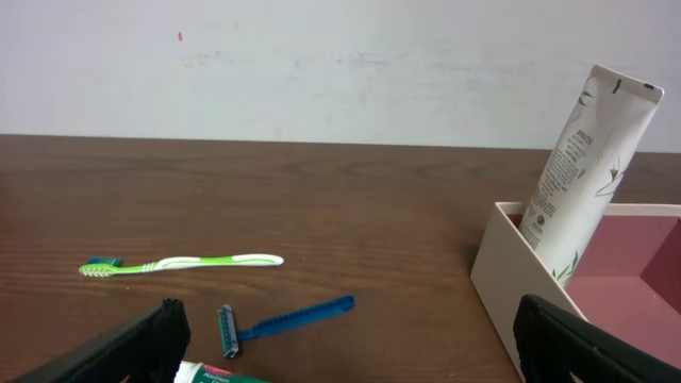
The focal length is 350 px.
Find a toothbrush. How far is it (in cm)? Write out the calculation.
Pixel: (102, 266)
Edge pixels: (80, 267), (282, 263)
Size in the image = sqrt((282 - 80)^2 + (267 - 263)^2) = 202 px
Real size: about 19.2 cm
Depth = focal length * real size / size in the image = 350 * 19.2 / 202 = 33.3 cm
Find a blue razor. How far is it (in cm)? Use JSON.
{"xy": [272, 326], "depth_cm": 28.8}
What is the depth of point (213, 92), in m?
0.56
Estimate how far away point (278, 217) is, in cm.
42.2
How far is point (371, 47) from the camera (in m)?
0.54
